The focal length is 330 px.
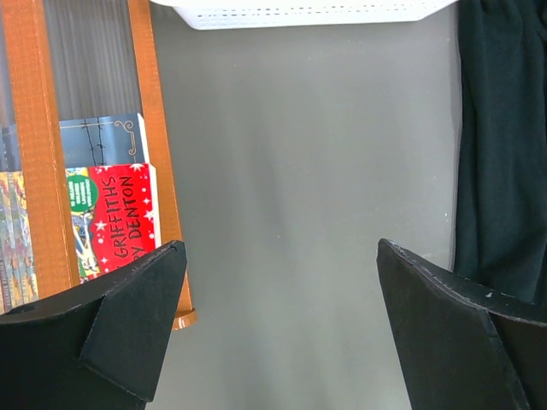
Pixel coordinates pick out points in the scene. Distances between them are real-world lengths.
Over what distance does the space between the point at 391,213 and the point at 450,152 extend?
0.343 feet

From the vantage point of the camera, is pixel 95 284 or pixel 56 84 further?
pixel 56 84

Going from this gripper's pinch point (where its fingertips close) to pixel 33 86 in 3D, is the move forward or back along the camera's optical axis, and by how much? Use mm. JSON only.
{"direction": "forward", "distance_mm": 41}

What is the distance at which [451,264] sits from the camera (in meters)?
0.384

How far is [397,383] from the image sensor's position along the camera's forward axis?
0.370m

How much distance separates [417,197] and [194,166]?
25.3cm

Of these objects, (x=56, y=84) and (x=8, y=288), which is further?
(x=56, y=84)

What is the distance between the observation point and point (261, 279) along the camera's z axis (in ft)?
1.169

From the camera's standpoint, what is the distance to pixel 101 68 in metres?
0.343

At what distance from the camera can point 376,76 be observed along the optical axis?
0.384 m

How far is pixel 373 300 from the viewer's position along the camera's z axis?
37.1 cm

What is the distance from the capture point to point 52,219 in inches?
7.41

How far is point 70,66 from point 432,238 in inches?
17.11

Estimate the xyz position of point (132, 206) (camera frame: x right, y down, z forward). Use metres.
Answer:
(-0.127, 0.001, 0.289)

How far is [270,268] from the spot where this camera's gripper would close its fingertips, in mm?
214

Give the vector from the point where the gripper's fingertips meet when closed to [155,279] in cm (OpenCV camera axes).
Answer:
(-4.3, 0.7, -3.4)

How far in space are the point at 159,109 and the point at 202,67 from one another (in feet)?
0.229

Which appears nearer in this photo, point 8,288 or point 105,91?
point 8,288

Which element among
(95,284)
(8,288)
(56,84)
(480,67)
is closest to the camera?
(95,284)

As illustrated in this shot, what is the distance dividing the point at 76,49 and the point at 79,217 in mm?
186

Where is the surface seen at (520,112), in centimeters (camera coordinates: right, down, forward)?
(28.8, -11.1, 39.3)

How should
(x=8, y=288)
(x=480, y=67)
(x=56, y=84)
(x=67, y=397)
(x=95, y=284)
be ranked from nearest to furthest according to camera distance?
(x=67, y=397), (x=95, y=284), (x=8, y=288), (x=56, y=84), (x=480, y=67)

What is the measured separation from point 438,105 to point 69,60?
410mm

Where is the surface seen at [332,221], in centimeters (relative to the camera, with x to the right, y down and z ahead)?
(6.1, 1.8, 36.9)

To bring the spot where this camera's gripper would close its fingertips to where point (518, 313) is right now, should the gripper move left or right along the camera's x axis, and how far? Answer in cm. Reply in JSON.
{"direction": "right", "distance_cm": 4.9}

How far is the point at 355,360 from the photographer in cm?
36.5

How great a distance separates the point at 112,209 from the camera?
28.6cm
